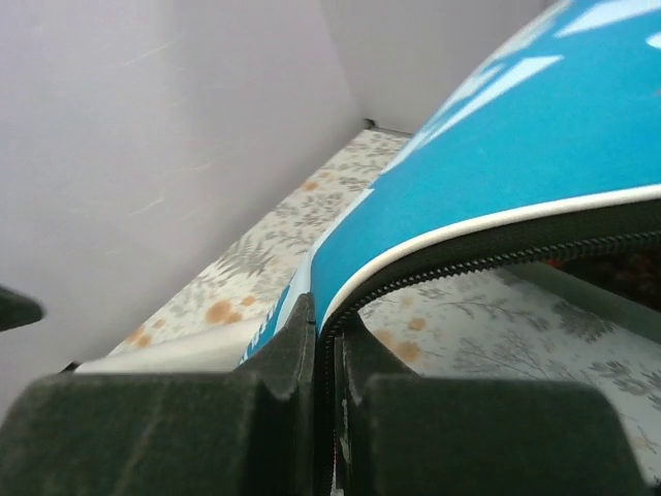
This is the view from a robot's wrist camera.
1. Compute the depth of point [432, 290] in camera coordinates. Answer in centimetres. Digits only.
52.1
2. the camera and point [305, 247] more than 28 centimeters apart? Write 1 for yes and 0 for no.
1
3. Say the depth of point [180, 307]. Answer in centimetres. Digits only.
69.2
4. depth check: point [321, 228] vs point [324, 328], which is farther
point [321, 228]
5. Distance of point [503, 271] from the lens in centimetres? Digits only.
50.1
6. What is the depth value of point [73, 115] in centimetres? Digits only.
56.5
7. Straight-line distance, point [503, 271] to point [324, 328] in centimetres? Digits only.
45.3
